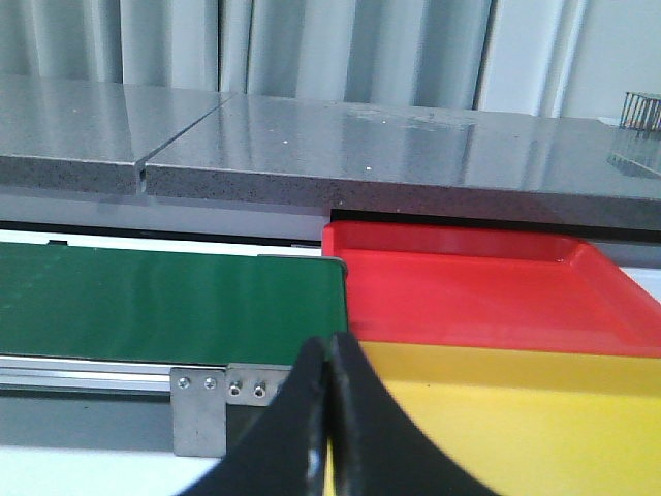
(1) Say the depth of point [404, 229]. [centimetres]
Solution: around 62 cm
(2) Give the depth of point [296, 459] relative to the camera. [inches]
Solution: around 3 in
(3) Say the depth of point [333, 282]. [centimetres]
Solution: around 41 cm
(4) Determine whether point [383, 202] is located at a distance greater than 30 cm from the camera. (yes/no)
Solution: yes
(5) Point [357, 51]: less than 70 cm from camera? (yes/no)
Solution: no
